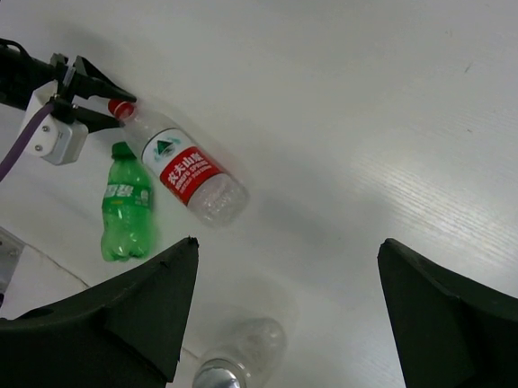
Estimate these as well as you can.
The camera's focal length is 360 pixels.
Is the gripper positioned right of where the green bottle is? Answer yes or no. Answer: Yes.
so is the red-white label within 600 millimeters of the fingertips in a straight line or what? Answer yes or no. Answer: Yes.
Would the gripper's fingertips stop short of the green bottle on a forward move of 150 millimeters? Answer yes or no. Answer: Yes.
